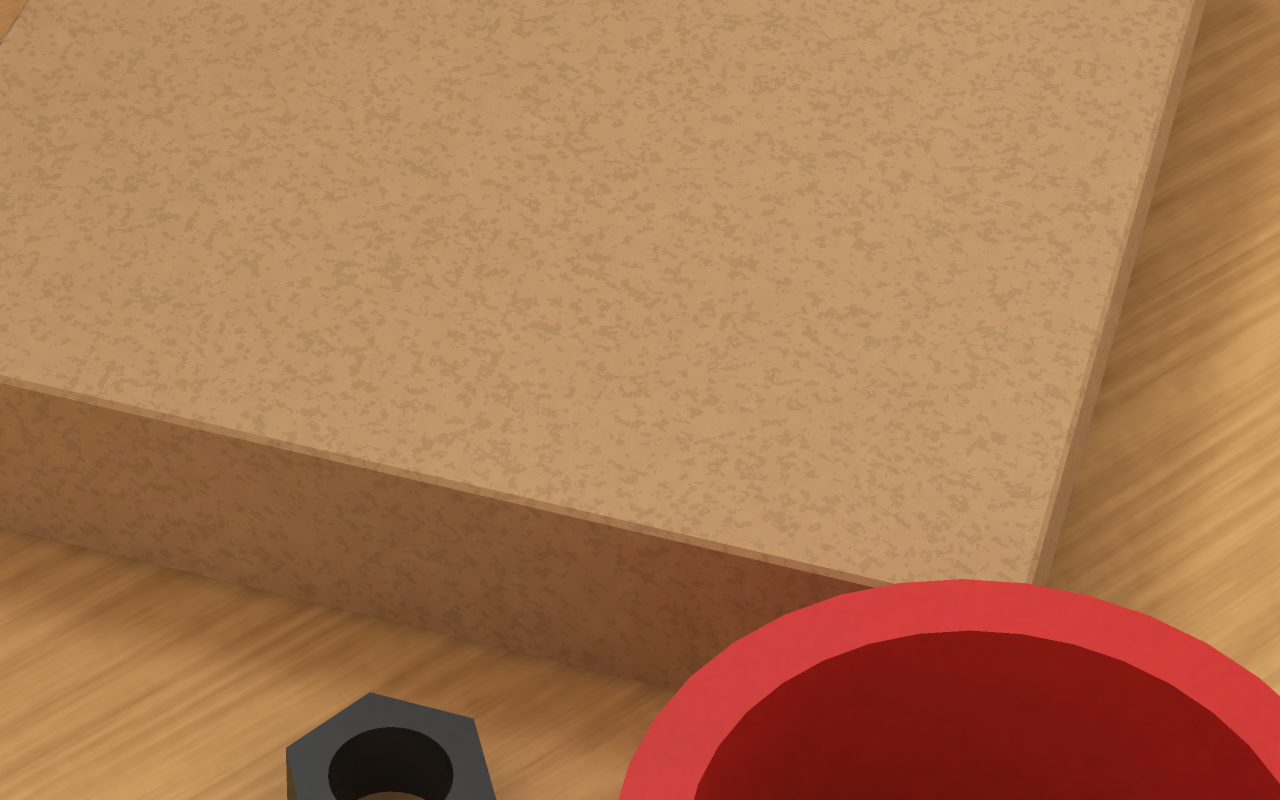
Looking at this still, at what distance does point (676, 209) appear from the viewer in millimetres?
557

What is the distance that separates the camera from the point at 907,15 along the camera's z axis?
0.592m

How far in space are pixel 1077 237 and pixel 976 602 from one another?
9.3 cm

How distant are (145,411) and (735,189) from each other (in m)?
0.097

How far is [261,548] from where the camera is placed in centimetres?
53.5

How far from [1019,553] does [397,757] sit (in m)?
0.089

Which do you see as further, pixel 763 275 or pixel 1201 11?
pixel 1201 11

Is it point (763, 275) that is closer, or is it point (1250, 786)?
point (1250, 786)

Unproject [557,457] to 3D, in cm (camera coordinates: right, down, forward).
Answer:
(-1.1, 0.8, 52.0)

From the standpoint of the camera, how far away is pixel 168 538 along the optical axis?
21.21 inches

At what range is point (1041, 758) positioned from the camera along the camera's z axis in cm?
49.3

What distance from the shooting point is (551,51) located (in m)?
0.582

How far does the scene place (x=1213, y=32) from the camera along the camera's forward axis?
64.3 centimetres

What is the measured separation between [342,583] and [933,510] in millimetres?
85

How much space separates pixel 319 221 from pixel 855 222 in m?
0.079

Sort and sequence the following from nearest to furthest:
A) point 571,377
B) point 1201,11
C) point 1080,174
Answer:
1. point 571,377
2. point 1080,174
3. point 1201,11

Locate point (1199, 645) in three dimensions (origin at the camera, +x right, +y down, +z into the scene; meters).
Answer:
(0.071, 0.031, 0.478)

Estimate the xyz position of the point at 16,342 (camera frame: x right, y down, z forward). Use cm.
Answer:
(-8.8, -0.8, 53.1)

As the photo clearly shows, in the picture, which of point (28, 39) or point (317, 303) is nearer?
point (317, 303)

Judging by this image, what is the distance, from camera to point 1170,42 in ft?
1.938

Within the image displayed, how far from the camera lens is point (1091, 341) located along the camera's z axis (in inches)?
21.30

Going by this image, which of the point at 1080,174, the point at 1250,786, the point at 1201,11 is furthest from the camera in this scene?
the point at 1201,11
